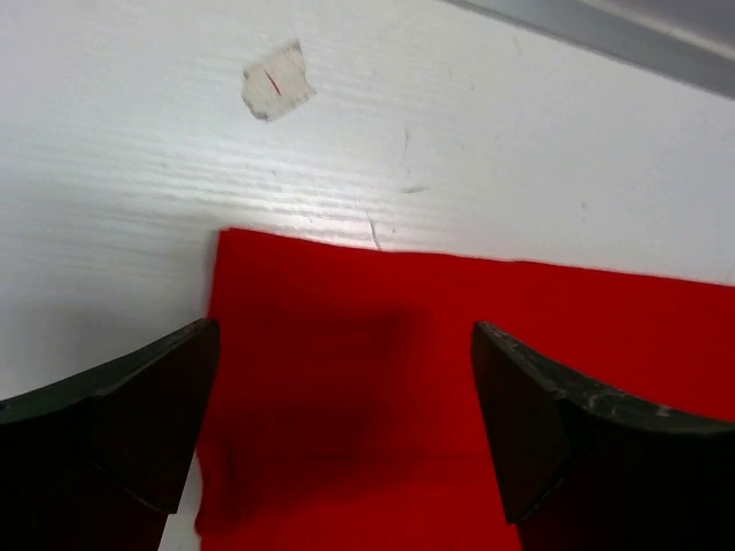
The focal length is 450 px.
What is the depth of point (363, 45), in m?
0.184
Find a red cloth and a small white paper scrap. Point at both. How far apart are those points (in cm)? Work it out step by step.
Red cloth: at (342, 441), depth: about 18.8 cm
Small white paper scrap: at (277, 86), depth: about 17.5 cm
Gap across the image: about 14.5 cm
Depth gap = 18.8 - 17.5 = 1.3 cm
Total distance = sqrt(gap across the image^2 + depth gap^2) = sqrt(14.5^2 + 1.3^2) = 14.6 cm
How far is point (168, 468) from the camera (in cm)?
11.2
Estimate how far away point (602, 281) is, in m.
0.225
